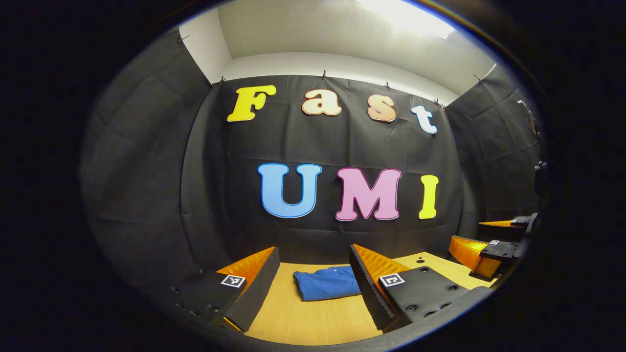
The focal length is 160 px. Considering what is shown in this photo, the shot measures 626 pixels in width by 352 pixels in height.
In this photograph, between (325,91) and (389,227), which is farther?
(325,91)

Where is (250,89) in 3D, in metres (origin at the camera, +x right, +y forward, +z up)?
(-0.447, 0.875, 0.729)

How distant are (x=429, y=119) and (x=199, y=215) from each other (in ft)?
5.479

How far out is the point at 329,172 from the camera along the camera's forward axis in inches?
33.08

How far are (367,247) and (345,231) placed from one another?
6.78 inches

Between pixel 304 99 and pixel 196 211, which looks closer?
pixel 196 211

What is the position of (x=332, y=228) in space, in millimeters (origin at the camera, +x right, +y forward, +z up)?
(103, 790, -291)

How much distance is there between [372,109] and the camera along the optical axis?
87.6 centimetres

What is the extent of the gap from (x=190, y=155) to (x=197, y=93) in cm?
54.4

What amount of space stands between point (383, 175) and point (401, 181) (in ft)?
0.399

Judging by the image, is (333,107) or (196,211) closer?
(196,211)

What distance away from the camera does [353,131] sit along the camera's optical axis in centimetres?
86.7

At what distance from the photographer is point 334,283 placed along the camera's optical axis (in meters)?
0.492

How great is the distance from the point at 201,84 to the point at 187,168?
747 millimetres

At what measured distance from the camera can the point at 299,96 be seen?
90.1cm

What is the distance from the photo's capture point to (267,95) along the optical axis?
0.885 m

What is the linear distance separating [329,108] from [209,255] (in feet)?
4.152

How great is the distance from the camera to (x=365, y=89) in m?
0.921

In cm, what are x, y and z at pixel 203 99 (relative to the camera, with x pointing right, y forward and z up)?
(-80.3, 78.4, 67.2)

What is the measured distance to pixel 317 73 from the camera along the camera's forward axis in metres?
0.982

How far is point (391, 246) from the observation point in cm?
73.1
